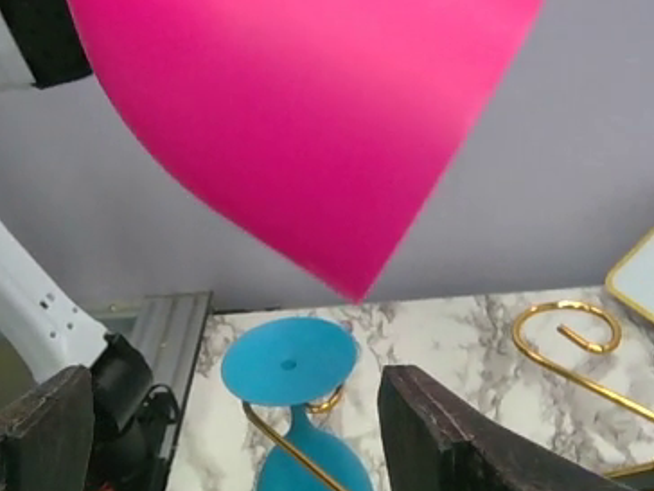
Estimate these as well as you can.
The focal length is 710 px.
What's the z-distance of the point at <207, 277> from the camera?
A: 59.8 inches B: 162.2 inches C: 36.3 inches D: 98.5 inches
C: 36.3 inches
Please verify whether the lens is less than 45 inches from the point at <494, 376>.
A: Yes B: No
A: Yes
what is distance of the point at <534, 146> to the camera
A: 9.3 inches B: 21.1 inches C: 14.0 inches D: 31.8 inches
D: 31.8 inches
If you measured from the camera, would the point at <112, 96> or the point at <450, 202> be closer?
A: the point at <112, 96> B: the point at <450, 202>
A: the point at <112, 96>
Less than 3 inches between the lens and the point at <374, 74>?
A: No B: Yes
A: No
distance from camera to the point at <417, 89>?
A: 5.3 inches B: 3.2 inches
A: 5.3 inches
